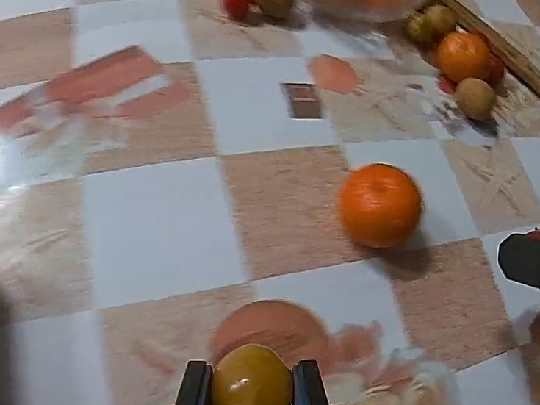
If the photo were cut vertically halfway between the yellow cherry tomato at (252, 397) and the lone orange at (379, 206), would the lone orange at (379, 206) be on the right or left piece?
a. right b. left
a.
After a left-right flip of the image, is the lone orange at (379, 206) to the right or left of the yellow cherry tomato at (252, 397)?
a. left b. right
a.
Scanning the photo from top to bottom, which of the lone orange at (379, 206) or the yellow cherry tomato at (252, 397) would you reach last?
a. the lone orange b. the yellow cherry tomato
b.
